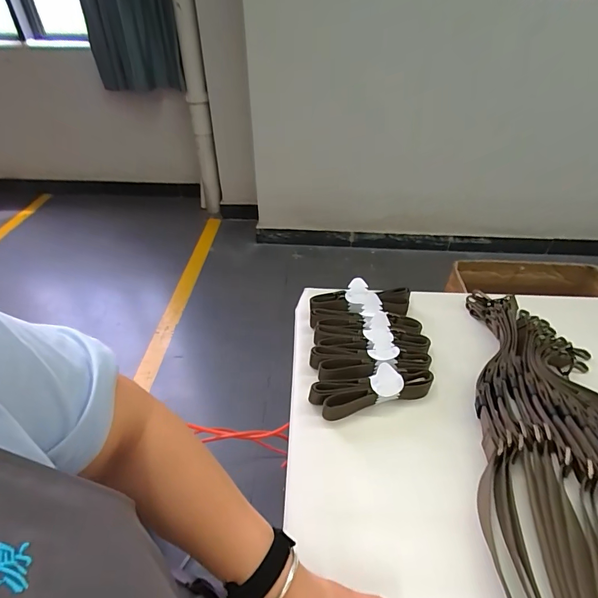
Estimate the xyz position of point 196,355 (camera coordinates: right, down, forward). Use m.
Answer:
(-0.509, 0.278, 1.884)

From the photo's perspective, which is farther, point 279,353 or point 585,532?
point 279,353

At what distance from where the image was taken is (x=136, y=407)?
1.064 feet

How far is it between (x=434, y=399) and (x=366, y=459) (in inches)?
6.03

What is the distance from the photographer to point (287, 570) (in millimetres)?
350

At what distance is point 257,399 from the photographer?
1.758 meters

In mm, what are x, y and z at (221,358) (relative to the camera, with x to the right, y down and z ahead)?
(-388, 295, 1893)

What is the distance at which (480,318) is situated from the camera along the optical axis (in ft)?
2.392

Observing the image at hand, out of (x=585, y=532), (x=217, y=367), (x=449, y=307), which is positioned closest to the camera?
(x=585, y=532)

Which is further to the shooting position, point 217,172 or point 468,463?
point 217,172

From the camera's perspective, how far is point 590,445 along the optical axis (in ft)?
1.651

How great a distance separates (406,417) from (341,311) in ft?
0.703

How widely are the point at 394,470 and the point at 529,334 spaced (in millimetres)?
348

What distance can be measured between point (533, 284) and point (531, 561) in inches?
35.48

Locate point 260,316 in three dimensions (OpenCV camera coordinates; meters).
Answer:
(-0.213, 0.096, 2.100)

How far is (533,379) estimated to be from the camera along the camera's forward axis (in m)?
0.586

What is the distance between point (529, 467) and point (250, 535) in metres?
0.379

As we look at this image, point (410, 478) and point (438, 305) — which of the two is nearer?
point (410, 478)

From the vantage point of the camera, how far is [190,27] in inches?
89.40

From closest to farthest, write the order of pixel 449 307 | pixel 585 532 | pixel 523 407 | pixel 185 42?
pixel 585 532 → pixel 523 407 → pixel 449 307 → pixel 185 42

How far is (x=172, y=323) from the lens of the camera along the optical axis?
1904 mm

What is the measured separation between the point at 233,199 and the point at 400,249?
1135 mm

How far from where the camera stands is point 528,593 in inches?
16.16
